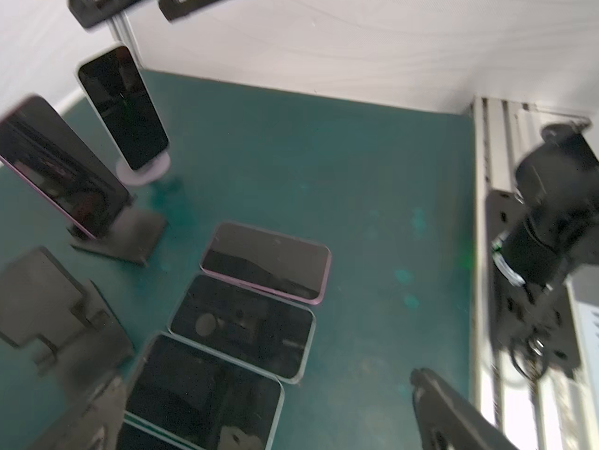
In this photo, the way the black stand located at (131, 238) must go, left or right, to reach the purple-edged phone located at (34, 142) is left.
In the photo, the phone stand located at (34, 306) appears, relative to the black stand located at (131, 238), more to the left.
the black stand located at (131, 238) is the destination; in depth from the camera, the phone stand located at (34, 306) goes farther
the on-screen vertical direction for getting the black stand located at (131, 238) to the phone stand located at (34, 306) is down
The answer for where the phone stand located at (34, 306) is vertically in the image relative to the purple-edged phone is down.
